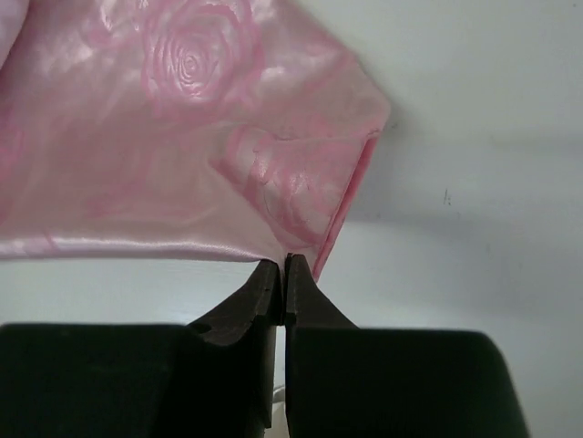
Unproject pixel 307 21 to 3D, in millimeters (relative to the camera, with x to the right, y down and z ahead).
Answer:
(6, -155, 283)

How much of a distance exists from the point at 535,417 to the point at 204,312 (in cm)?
30.4

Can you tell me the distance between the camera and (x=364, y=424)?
2.9cm

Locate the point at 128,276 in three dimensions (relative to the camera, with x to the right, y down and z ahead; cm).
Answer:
(-16.4, 5.8, 34.1)

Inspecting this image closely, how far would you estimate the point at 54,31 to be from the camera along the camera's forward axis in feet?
1.021

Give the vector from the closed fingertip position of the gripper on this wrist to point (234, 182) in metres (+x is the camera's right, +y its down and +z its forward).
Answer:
(-0.044, -0.044, 0.123)

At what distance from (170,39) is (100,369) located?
324mm

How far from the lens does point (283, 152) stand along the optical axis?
278 millimetres

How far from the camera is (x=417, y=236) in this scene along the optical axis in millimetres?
301

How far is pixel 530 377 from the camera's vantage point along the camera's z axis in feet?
0.984

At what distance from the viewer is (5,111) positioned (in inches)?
12.72

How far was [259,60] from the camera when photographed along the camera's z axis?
29.0cm

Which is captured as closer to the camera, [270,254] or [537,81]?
[270,254]

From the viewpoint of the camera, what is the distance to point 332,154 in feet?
0.909

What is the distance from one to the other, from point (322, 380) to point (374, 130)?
0.270 meters

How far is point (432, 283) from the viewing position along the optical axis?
304 millimetres

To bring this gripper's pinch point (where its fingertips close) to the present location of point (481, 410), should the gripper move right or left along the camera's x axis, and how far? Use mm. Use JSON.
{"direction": "right", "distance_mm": 21}

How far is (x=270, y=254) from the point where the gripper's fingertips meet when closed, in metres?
0.008

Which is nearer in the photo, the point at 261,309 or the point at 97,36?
the point at 261,309

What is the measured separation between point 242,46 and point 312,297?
0.254 meters

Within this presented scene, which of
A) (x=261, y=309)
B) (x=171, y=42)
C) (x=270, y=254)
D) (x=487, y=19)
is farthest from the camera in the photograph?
(x=171, y=42)

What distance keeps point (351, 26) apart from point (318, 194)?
140mm

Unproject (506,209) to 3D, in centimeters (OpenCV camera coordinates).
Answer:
(16.9, -0.6, 28.9)

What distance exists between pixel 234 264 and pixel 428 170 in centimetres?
18.7

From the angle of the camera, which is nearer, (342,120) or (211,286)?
(342,120)

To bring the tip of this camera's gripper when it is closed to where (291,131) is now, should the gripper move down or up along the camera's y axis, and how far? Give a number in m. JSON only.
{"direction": "up", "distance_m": 0.087}

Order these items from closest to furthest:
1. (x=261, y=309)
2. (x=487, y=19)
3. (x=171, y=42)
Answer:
1. (x=261, y=309)
2. (x=487, y=19)
3. (x=171, y=42)
